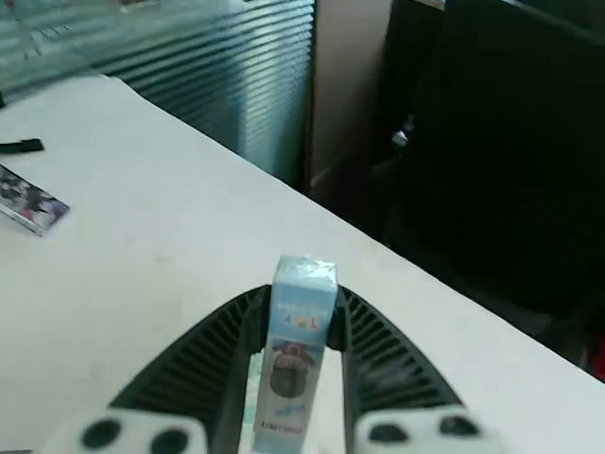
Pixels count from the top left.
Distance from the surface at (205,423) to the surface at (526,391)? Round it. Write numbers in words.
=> eighteen inches
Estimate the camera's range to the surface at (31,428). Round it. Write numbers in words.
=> thirteen inches
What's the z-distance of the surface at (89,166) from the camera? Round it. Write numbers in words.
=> twenty-one inches
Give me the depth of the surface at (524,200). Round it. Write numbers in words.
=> twenty-eight inches
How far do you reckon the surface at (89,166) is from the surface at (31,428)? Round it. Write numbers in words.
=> thirteen inches
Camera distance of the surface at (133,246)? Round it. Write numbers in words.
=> nineteen inches
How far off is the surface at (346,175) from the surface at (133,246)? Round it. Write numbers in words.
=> forty-three inches
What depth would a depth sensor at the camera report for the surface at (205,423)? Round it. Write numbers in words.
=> three inches
